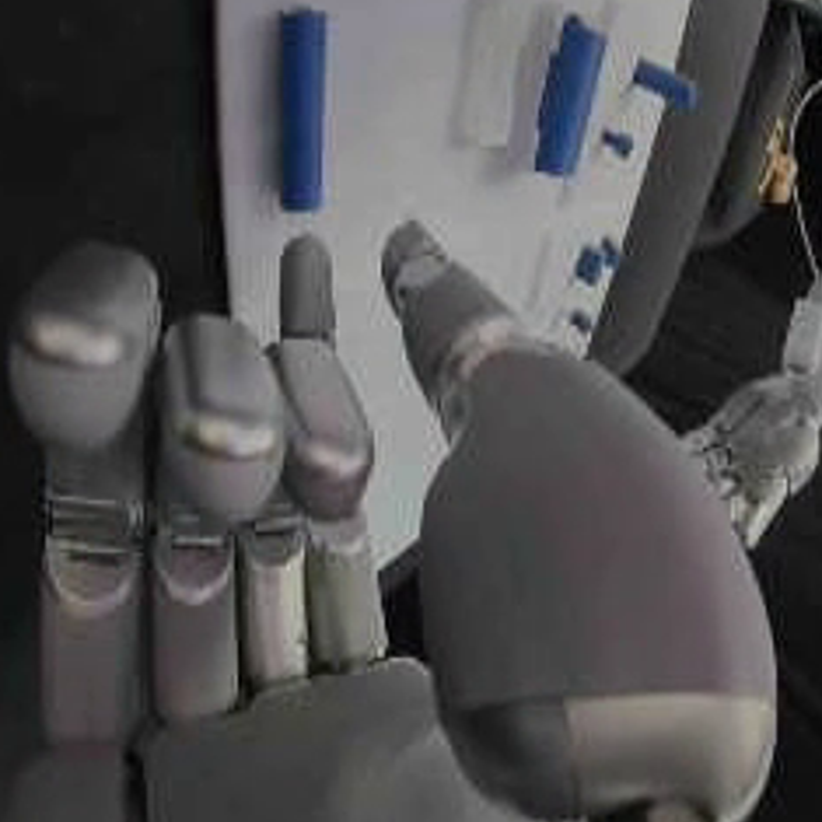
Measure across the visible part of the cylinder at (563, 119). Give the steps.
Real size ≈ 5.9 cm
Edge pixels: (551, 176), (583, 26)
Size in pixels = √((583 − 551)² + (176 − 26)²) = 153 px
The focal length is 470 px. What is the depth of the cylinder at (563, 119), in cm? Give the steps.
Depth = focal length × real size / size in pixels = 470 × 5.9 / 153 = 18.1 cm
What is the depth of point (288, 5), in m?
0.120
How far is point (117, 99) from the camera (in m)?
0.107
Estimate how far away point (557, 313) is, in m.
0.354
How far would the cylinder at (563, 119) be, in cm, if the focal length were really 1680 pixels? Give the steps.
Depth = focal length × real size / size in pixels = 1680 × 5.9 / 153 = 64.8 cm
